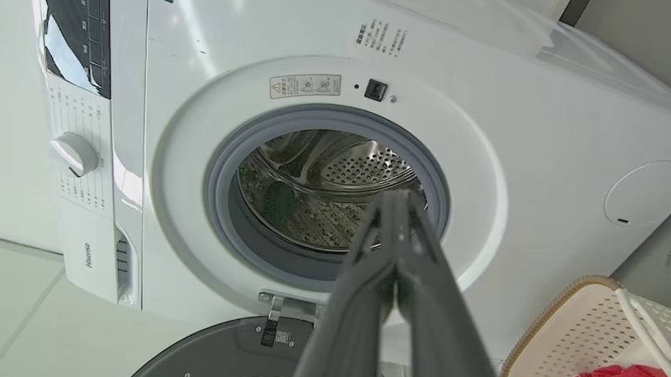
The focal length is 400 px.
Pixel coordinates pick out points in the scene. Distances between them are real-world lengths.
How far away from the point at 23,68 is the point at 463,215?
119.3 centimetres

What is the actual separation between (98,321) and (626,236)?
5.047 ft

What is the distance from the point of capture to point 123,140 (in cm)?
51.4

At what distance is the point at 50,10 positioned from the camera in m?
0.44

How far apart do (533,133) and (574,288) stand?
22.6 cm

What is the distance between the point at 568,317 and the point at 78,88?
2.264 ft

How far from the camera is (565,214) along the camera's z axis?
51.4cm

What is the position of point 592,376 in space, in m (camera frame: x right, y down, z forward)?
(0.364, 0.270, 0.528)

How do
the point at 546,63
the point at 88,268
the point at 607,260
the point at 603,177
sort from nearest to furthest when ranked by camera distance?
the point at 546,63, the point at 603,177, the point at 607,260, the point at 88,268

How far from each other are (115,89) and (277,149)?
0.48 metres

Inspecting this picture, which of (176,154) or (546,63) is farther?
(176,154)

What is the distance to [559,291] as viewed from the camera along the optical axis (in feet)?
1.99

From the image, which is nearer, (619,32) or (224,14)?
(224,14)

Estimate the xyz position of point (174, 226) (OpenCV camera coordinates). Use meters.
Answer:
(-0.229, 0.054, 0.612)

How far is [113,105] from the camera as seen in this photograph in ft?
1.60

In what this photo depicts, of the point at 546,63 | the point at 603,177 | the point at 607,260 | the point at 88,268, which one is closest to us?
the point at 546,63

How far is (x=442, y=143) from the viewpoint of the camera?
48.7 centimetres

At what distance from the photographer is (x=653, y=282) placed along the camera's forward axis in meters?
0.54

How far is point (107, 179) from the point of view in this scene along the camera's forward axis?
0.56 m

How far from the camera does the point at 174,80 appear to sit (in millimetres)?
452

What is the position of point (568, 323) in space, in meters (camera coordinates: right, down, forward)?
(0.335, 0.197, 0.544)

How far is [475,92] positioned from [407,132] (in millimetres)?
100

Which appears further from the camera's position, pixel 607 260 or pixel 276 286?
pixel 276 286
